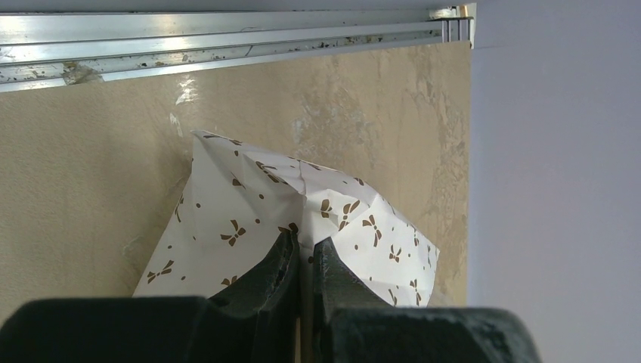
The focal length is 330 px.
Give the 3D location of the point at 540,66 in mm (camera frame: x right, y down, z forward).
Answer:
(287, -158, 431)

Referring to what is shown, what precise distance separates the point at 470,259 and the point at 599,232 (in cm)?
19.9

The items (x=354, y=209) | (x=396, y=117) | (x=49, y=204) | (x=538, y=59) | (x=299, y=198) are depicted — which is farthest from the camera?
(x=538, y=59)

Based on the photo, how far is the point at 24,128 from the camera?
0.576 feet

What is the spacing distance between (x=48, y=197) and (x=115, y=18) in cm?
12.3

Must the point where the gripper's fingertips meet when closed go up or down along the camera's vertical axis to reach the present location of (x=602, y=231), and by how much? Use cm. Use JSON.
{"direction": "down", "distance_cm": 3.9}

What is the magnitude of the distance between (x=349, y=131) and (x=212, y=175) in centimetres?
18.7

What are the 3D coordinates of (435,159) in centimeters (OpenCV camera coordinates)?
(15.2, -3.6, 45.1)

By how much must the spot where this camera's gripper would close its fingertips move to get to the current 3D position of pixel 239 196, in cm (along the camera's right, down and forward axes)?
(-3.7, -1.8, 1.9)

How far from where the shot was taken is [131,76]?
219mm

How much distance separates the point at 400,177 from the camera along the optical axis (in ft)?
1.329

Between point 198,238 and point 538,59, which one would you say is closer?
point 198,238

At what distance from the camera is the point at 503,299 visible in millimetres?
571

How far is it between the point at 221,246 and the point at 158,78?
12.4 cm

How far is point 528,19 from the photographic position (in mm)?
425

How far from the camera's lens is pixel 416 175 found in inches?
16.86

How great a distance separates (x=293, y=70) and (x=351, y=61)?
7.1 centimetres

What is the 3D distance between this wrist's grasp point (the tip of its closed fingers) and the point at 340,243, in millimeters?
19

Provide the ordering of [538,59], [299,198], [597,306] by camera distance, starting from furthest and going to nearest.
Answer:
[597,306] > [538,59] > [299,198]

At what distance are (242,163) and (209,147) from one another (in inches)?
1.09

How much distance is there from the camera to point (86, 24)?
0.206 meters

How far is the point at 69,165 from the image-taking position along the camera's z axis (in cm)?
19.1

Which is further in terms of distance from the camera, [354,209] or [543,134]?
[543,134]

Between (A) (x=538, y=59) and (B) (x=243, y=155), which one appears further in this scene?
(A) (x=538, y=59)

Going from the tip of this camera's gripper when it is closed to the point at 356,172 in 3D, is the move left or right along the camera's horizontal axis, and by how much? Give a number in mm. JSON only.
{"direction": "right", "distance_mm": 41}

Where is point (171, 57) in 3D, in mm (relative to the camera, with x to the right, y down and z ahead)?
(-114, -94, 239)

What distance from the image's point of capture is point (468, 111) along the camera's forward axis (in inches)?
19.25
